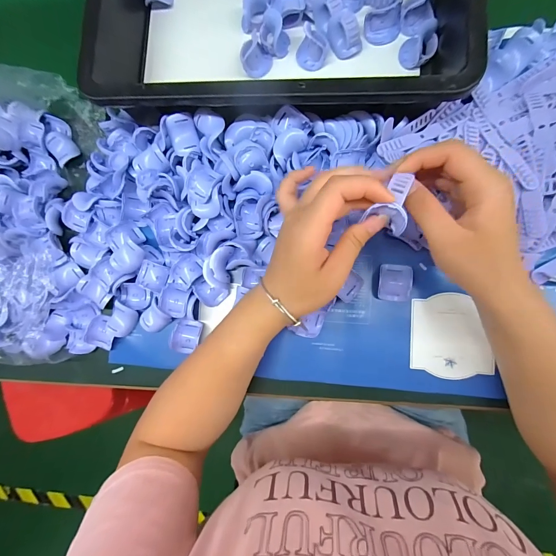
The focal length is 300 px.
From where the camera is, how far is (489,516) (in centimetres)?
20.5

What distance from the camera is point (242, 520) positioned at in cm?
20.8

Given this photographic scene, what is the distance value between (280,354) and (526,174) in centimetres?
28.9

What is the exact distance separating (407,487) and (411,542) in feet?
0.12

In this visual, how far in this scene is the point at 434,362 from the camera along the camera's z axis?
0.30m

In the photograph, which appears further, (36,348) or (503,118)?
(36,348)

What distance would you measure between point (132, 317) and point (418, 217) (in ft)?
1.00

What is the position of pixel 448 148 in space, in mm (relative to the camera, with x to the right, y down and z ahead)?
(116, -88, 207)

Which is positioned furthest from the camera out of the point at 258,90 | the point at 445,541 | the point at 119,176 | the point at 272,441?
the point at 272,441

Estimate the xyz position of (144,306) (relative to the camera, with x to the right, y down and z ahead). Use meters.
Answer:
(-0.155, 0.033, 0.352)

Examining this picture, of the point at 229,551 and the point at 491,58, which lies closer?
the point at 229,551

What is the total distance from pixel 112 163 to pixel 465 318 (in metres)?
0.41

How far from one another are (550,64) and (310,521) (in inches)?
17.61

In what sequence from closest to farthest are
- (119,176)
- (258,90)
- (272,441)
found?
(258,90), (119,176), (272,441)

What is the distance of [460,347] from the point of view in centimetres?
30.2

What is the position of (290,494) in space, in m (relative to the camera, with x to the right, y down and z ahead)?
(0.009, 0.157, 0.219)

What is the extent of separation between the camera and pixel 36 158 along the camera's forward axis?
37.8 cm

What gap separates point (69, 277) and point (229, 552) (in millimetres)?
314

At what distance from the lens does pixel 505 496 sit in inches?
13.82

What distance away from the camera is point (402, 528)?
7.87 inches

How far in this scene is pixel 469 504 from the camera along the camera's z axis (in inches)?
8.30

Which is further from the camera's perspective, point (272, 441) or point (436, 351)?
point (272, 441)

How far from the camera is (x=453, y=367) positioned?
11.85 inches
